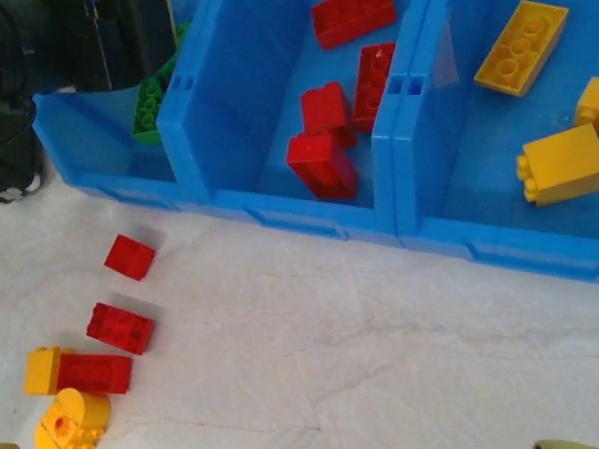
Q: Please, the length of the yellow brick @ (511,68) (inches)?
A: Somewhere around 2.7 inches.
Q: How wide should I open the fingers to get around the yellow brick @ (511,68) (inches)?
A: roughly 1.4 inches
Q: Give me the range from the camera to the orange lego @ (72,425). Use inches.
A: Somewhere near 16.3 inches.
